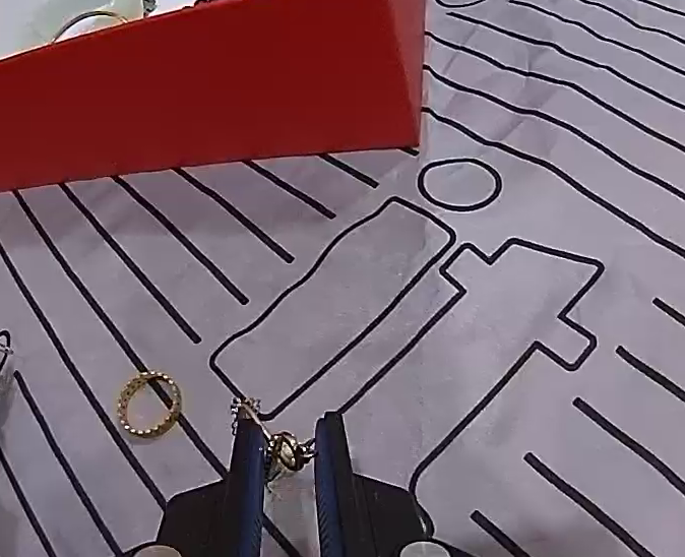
Input: Could you estimate how far the spot at (604, 40) is from the camera (centimetres)? Just the number.
Output: 22
Input: How far into the scene is the spot at (215, 347), counting from the camera (centimetres)? Just the number.
Output: 18
Input: dist the spot at (215, 347) to the spot at (604, 40) (centimetres)? Just the number.
Output: 18
Input: distance between the spot at (9, 140) and the spot at (573, 214) (centimetres)? Just the number.
Output: 21
Input: How far back from the lens is the spot at (184, 267) (centimetres)? Just the number.
Output: 20
Input: Estimate the distance between the camera and the spot at (206, 349). I need it in centimetres. Just the number.
Output: 18
